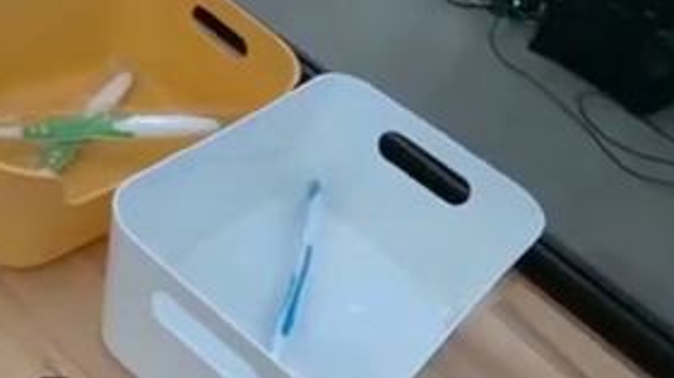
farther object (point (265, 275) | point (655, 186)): Point (655, 186)
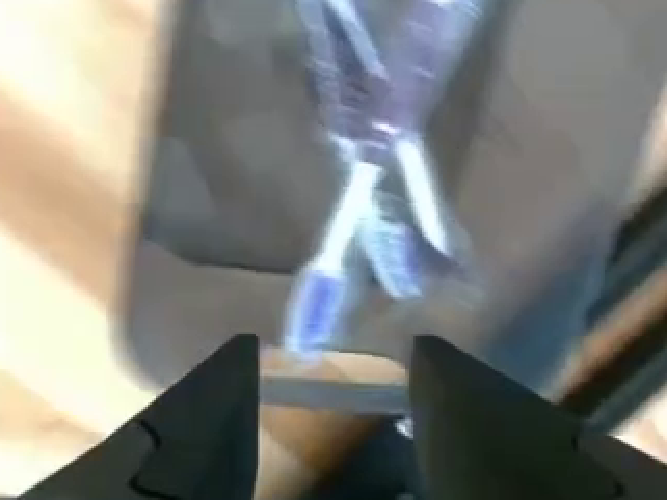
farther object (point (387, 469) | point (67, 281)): Point (387, 469)
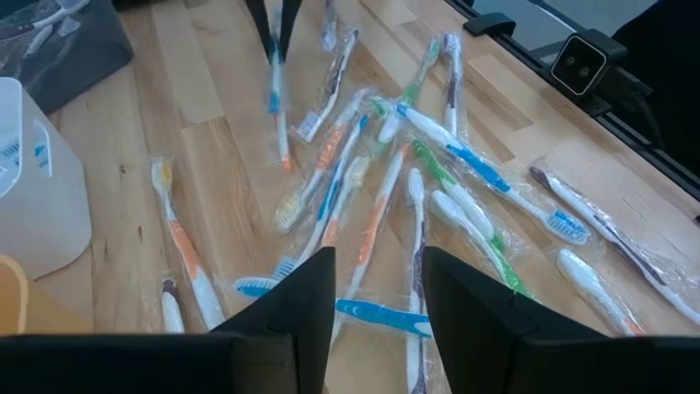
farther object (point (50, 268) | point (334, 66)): Point (334, 66)
